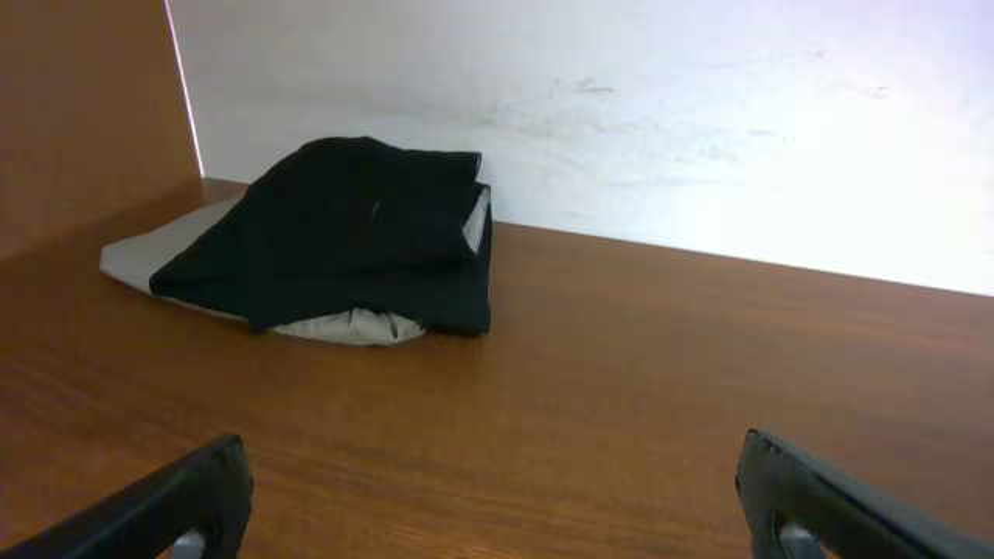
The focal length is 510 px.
(1) remaining end effector advance to the dark garment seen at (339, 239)?
Solution: 35.5 centimetres
(2) Gripper needs to go left or right to reach the dark garment?
Solution: left
